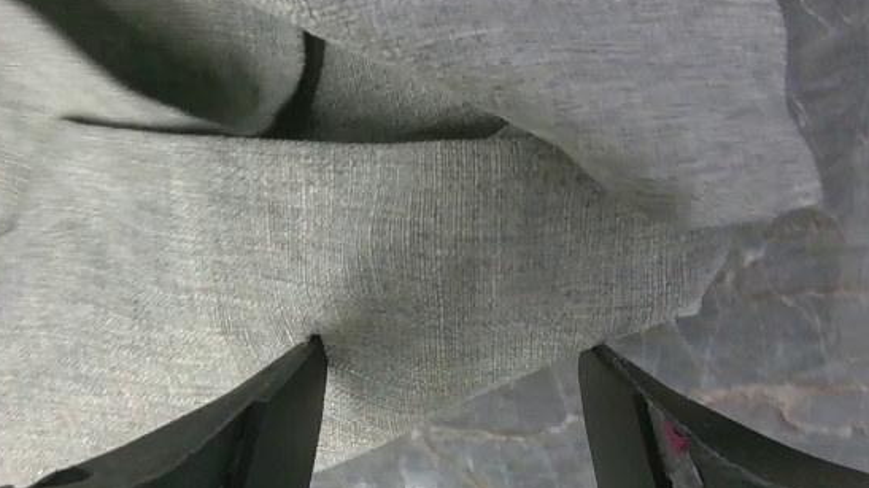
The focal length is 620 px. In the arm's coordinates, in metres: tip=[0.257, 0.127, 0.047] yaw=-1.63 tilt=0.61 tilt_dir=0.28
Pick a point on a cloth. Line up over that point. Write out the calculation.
Cloth: at (531, 142)
Where the gripper would land: (451, 356)
Gap right in the picture ≈ 0.017 m
Gap up in the picture ≈ 0.050 m
Picture right, in the arm's axes = (cos(yaw), sin(yaw)) = (cos(-1.63), sin(-1.63)) = (-0.059, -0.998)
Picture up, in the arm's axes = (-sin(yaw), cos(yaw)) = (0.998, -0.059)
Move = gap right · picture right + gap up · picture up = 0.017 · (-0.059, -0.998) + 0.050 · (0.998, -0.059) = (0.049, -0.020) m
Goal = tip + move = (0.257, 0.127) + (0.049, -0.020) = (0.306, 0.107) m
Distance to move = √(0.049² + (-0.020)²) = 0.053 m
Lined up before moving (within 0.02 m)? 0.053 ≥ 0.02, so no
